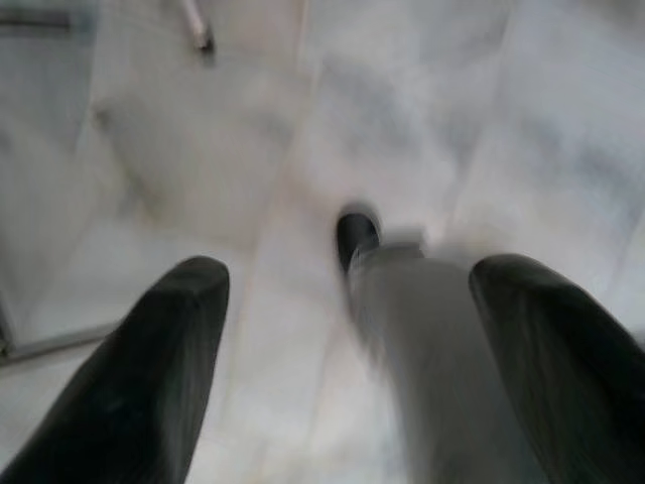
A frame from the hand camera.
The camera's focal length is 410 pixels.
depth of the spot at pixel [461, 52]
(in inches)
I'd say 23.9 inches.
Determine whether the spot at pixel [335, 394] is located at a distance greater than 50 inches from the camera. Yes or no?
No
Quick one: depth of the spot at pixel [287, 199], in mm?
Somewhere near 616 millimetres.
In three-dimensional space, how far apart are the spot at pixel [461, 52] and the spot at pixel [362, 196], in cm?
Best guess: 26.1 centimetres.
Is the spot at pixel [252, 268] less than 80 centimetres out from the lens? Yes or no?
Yes
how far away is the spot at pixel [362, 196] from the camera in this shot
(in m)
That's 0.616 metres.
